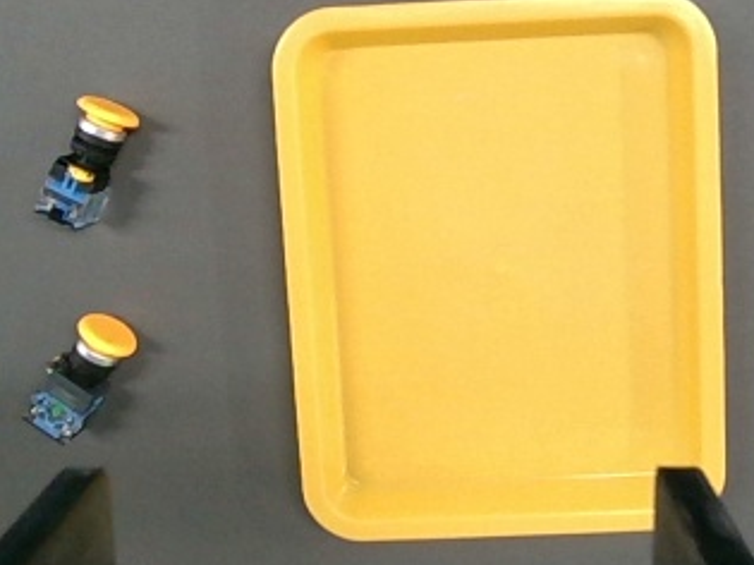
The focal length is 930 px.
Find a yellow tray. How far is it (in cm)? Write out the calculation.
Pixel: (501, 207)
Opposite edges: (491, 1), (517, 532)
Apparent size = √((517 - 491)² + (532 - 1)²) = 532 px
Physical size ≈ 33.0 cm
Depth = focal length · physical size / apparent size = 930 · 33.0 / 532 = 57.7 cm
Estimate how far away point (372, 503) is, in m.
0.60
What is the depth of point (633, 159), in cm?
58.4
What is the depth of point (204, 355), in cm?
61.2
